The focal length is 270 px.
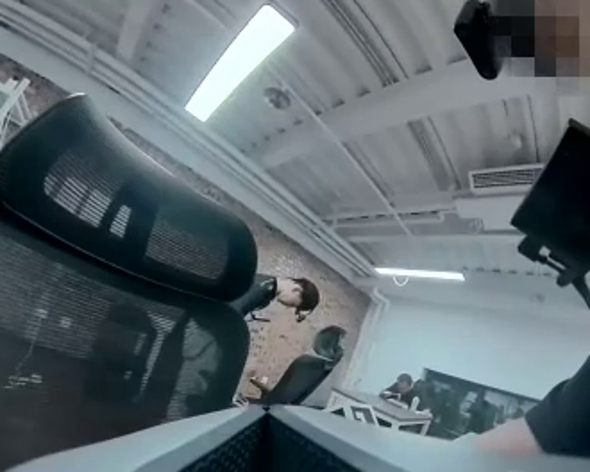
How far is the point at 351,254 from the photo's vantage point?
3.830 metres

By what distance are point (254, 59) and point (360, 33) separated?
0.764 metres

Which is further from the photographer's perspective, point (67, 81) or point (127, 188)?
point (67, 81)

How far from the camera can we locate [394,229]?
10.899 ft

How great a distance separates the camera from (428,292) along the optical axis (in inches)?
157.10

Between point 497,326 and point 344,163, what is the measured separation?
321.4 cm

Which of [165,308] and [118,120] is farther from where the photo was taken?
[118,120]

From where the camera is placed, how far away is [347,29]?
1578mm

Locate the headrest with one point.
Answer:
(124, 208)

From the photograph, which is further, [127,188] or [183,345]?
[183,345]

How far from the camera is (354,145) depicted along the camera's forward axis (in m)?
2.539

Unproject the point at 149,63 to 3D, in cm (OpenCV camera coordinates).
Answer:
(-133.3, -171.3, 218.7)

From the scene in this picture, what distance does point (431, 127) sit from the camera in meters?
2.025

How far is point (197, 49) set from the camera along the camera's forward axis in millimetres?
1977

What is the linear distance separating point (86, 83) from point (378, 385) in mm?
5639

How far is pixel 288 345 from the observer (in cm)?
364.6

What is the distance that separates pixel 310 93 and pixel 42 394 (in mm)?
2470

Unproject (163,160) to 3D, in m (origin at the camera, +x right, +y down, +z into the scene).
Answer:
(-1.325, -0.814, 2.558)
